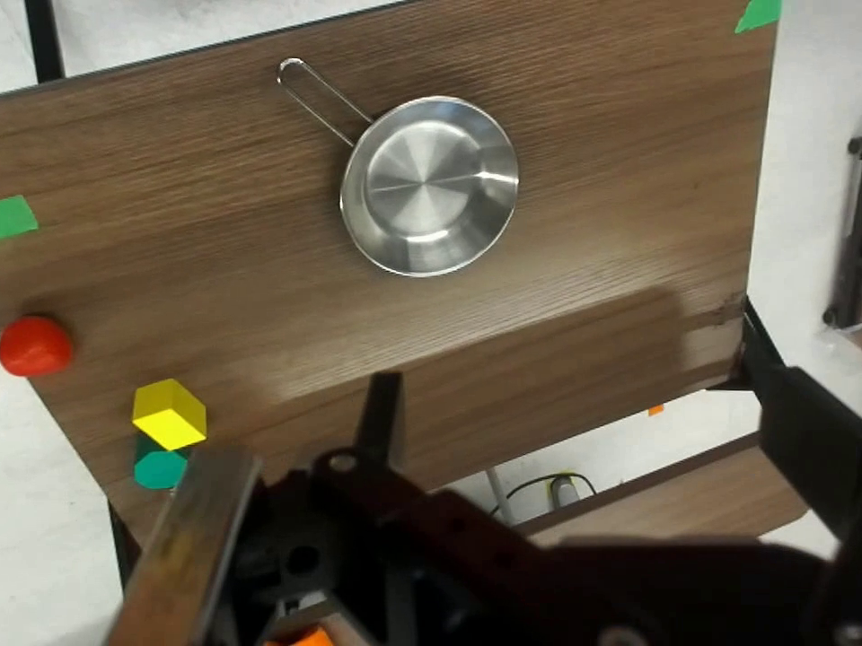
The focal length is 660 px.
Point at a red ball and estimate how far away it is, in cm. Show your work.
Position in the image: (35, 346)
Edges: (35, 315), (35, 377)
Apparent span = 377 − 315 = 62 px
Physical span ≈ 4.1 cm
Distance = focal length × physical span / apparent span = 660 × 4.1 / 62 = 43.6 cm
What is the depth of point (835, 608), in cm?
7.3
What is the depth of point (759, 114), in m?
0.557
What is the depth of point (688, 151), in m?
0.553
